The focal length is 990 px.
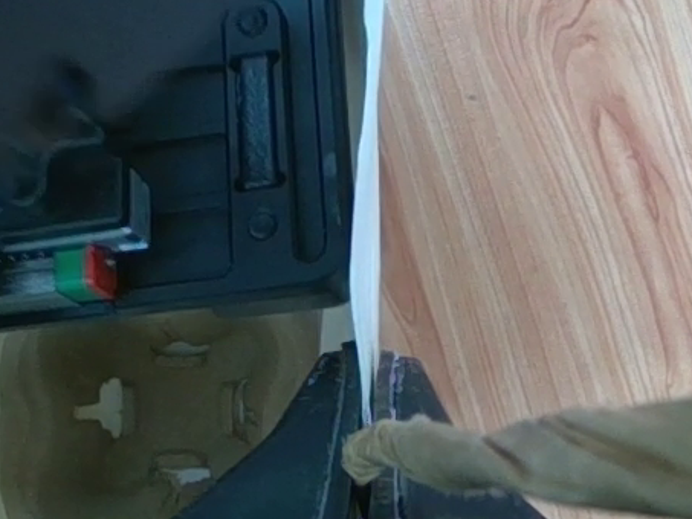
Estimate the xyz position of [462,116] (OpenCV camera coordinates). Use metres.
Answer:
(0.044, -0.054, 0.373)

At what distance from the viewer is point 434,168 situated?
14.66 inches

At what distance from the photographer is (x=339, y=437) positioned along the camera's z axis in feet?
0.356

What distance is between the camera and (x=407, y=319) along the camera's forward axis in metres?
0.370

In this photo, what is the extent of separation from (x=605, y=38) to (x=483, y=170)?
69 millimetres

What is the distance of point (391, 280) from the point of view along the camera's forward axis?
37.0 centimetres

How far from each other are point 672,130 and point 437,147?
9.0cm

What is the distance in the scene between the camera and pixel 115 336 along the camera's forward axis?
368mm

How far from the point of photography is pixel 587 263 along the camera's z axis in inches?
14.58

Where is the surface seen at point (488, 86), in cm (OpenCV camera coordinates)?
(5.4, -6.6, 37.3)

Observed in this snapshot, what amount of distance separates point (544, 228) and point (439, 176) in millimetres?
44

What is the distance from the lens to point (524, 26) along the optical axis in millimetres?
374

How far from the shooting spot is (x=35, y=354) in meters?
0.370

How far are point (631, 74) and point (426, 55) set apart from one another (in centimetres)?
7.8

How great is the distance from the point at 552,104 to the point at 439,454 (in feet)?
0.955

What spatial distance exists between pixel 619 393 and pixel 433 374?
7.1cm

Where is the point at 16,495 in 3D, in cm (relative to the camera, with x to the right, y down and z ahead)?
(-12.2, 8.8, 36.7)

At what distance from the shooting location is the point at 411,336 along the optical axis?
370mm
